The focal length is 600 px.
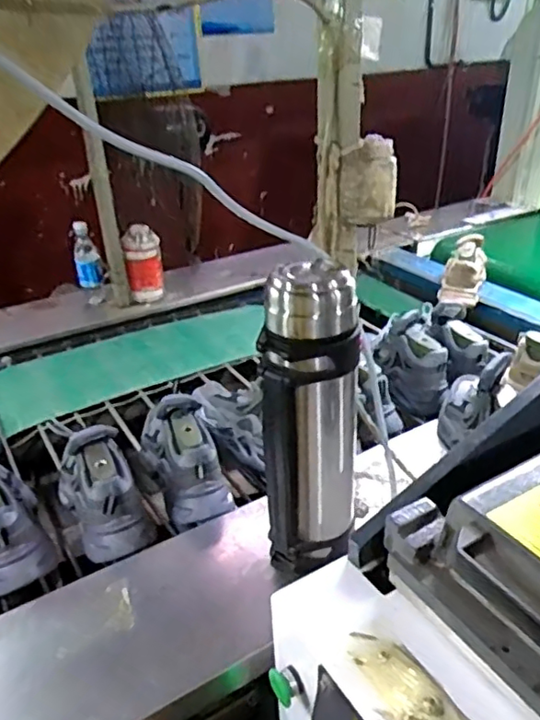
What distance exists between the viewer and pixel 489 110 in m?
2.523

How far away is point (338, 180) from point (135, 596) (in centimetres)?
59.0

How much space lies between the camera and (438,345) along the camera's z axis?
1.166 metres

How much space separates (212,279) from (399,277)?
615 mm

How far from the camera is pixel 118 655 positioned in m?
0.725

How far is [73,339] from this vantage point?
1.576 meters

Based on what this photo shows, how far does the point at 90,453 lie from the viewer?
928 mm

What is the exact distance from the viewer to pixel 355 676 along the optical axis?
20.26 inches

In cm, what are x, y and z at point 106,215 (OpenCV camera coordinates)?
(-39.4, -34.4, 153.4)

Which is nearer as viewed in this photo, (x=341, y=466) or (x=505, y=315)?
(x=341, y=466)

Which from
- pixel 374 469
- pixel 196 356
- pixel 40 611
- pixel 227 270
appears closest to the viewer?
pixel 40 611

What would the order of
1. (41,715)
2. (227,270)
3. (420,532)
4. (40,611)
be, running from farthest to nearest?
(227,270) > (40,611) > (41,715) > (420,532)

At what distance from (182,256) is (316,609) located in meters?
1.419

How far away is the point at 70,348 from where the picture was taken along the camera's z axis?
155.3 cm

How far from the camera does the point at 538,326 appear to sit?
4.868 feet

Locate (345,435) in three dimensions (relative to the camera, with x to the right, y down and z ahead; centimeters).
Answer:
(9.6, 9.6, 75.4)

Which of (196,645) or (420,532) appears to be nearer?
(420,532)

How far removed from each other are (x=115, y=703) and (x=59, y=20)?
67.8 centimetres

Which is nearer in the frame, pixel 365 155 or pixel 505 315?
pixel 365 155

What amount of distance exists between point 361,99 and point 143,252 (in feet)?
3.342

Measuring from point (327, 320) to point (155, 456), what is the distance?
1.614ft

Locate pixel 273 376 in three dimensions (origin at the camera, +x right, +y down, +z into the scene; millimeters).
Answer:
(5, 19, 670)

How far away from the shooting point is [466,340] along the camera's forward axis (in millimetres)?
1198
